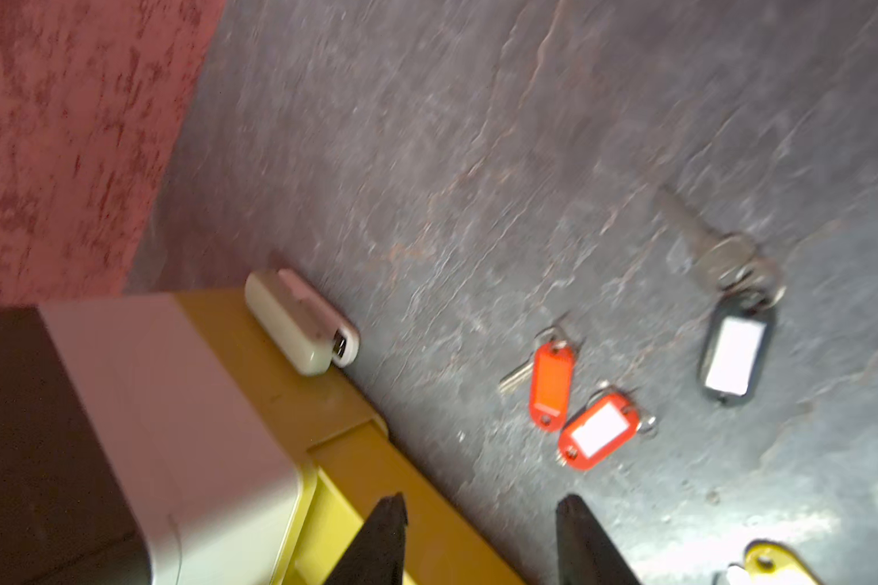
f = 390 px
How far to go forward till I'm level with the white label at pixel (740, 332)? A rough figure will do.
0.08 m
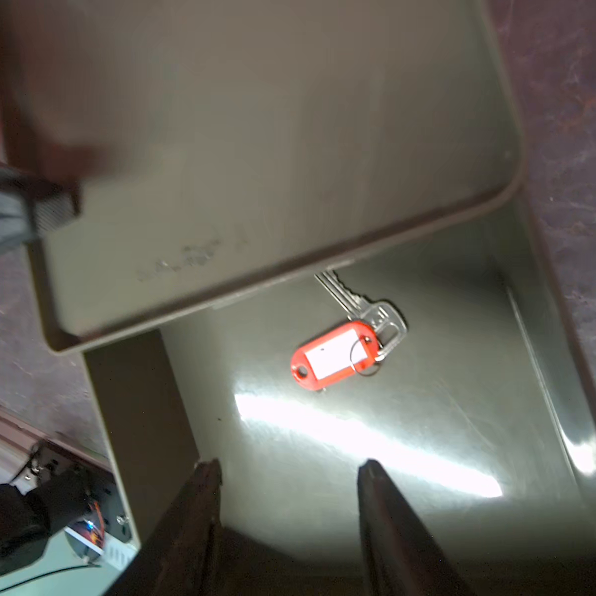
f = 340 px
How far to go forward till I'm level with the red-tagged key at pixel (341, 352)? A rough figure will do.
0.07 m
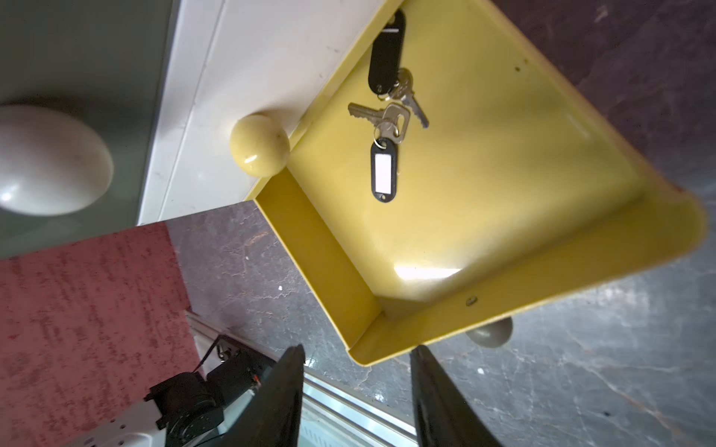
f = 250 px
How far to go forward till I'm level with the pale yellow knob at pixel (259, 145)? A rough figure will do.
0.06 m
